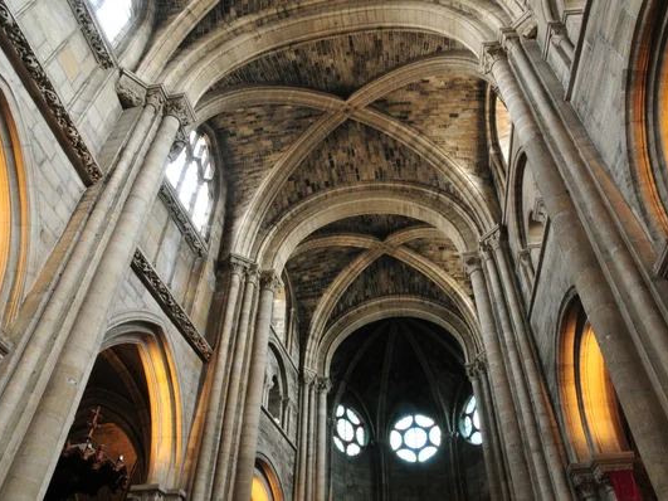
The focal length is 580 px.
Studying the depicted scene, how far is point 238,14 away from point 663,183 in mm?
9133

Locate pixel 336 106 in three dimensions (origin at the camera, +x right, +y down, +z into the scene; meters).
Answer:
(0.06, -3.44, 13.81)

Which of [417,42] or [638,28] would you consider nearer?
[638,28]

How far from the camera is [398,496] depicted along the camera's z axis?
21.0 metres

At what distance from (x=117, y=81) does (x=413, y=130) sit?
7310 millimetres

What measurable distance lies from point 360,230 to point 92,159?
1094 centimetres

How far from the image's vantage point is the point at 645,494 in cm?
894

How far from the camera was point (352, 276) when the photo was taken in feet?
61.1

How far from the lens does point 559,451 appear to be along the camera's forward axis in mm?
8920

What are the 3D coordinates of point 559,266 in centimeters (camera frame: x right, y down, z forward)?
(332, 23, 849)

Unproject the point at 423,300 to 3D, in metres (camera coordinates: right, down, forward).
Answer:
(3.07, 1.71, 19.86)

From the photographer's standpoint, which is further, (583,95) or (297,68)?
(297,68)

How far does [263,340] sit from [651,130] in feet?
30.3

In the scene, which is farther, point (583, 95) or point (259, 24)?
point (259, 24)

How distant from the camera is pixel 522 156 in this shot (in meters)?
10.8

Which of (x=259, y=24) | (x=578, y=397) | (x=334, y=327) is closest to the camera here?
(x=578, y=397)

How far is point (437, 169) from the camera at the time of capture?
47.5 feet

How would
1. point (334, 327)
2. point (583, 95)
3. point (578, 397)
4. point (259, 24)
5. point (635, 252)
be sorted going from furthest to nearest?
1. point (334, 327)
2. point (259, 24)
3. point (578, 397)
4. point (583, 95)
5. point (635, 252)

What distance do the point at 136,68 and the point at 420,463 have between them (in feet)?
57.3

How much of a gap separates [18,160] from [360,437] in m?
18.3

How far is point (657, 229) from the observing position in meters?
5.19

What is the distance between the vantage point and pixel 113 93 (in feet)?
30.1

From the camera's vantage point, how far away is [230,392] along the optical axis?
37.1 ft
